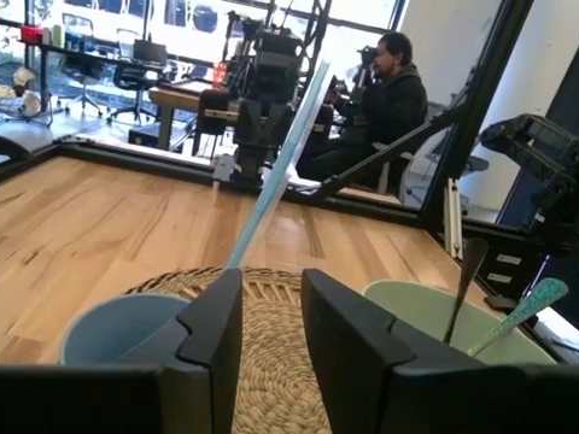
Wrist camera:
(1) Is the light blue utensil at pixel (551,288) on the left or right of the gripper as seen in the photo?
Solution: right
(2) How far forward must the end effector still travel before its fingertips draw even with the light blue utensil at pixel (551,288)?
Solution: roughly 20.1 cm
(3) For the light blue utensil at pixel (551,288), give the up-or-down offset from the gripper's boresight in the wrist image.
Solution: down: 11.5 cm
